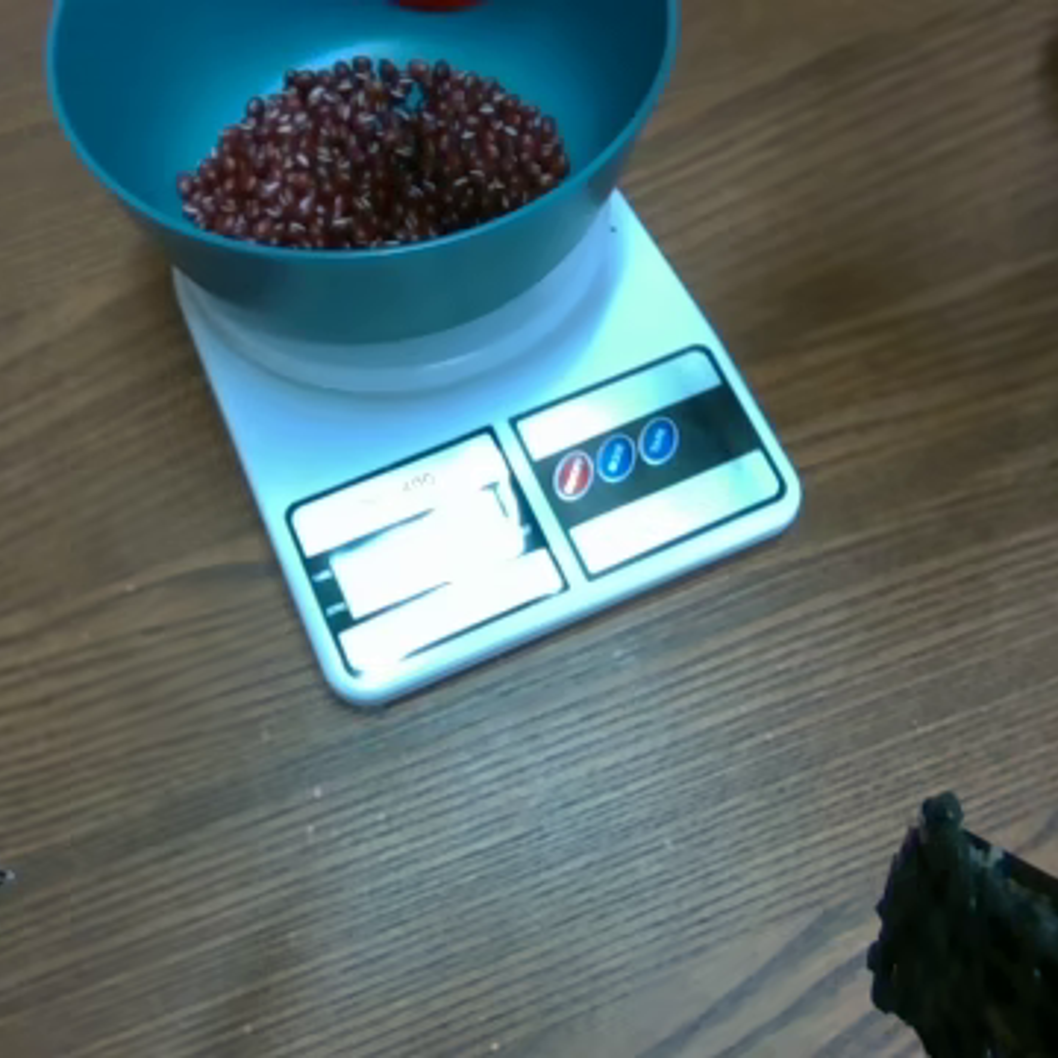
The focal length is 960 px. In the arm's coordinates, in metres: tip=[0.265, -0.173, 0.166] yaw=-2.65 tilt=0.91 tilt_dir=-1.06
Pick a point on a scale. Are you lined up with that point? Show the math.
Scale: pixel (515, 465)
Spot straight below the gripper: (465, 950)
Offset right in the image ≈ 0.015 m
Offset up in the image ≈ 0.132 m
Image right, in the arm's axes = (cos(yaw), sin(yaw)) = (cos(-2.65), sin(-2.65)) = (-0.882, -0.472)
Image up, in the arm's axes = (-sin(yaw), cos(yaw)) = (0.472, -0.882)
Move = offset right × image right + offset up × image up = 0.015 × (-0.882, -0.472) + 0.132 × (0.472, -0.882) = (0.049, -0.124) m
Goal = tip + move = (0.265, -0.173) + (0.049, -0.124) = (0.314, -0.297) m
Distance to move = √(0.049² + (-0.124)²) = 0.133 m
Lined up (within 0.02 m)? 0.133 ≥ 0.02, so no
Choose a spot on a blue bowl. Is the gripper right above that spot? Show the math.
Blue bowl: pixel (157, 63)
Spot straight below the gripper: (465, 950)
Offset right in the image ≈ -0.093 m
Offset up in the image ≈ 0.243 m
Image right, in the arm's axes = (cos(yaw), sin(yaw)) = (cos(-2.65), sin(-2.65)) = (-0.882, -0.472)
Image up, in the arm's axes = (-sin(yaw), cos(yaw)) = (0.472, -0.882)
Move = offset right × image right + offset up × image up = -0.093 × (-0.882, -0.472) + 0.243 × (0.472, -0.882) = (0.197, -0.170) m
Goal = tip + move = (0.265, -0.173) + (0.197, -0.170) = (0.462, -0.343) m
Distance to move = √(0.197² + (-0.170)²) = 0.260 m
Lined up (within 0.02 m)? 0.260 ≥ 0.02, so no
